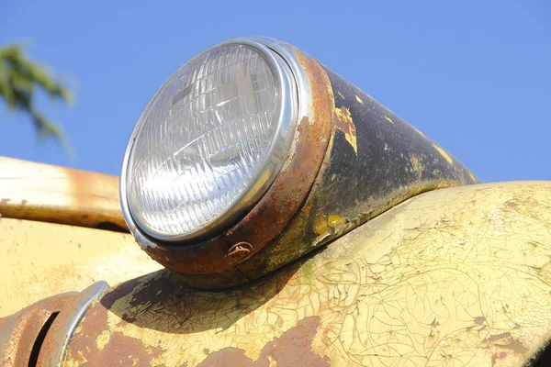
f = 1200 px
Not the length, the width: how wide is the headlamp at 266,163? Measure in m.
0.192 m
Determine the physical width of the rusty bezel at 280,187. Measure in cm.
19.1 cm
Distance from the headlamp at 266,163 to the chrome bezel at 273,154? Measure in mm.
9 mm
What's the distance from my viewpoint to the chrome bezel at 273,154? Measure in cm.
94.9 cm
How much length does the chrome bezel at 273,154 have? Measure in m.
0.186 m
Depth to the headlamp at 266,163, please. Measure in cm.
94.9 cm
